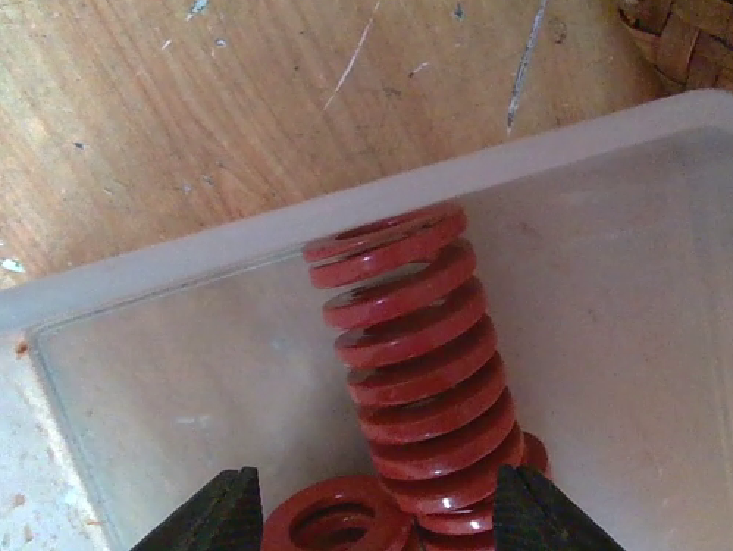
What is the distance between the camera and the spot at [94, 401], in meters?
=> 0.114 m.
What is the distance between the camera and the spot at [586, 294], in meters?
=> 0.136 m.
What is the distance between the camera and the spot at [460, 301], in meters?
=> 0.099 m.
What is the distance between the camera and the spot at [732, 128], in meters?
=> 0.117 m.
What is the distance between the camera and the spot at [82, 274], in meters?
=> 0.111 m.
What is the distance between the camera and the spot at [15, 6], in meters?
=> 0.103 m.
